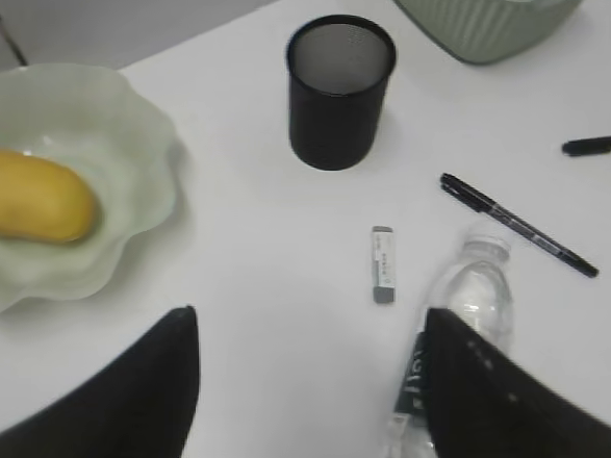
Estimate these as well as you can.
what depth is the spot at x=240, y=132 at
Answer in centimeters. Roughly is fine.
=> It's 43 cm away.
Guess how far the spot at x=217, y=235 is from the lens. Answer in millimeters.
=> The camera is 393 mm from the spot at x=217, y=235.
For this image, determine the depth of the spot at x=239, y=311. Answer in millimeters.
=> Its depth is about 370 mm.
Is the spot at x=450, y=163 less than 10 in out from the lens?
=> no
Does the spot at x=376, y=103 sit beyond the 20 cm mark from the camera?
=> yes
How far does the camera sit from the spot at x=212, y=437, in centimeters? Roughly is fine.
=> About 34 cm from the camera.
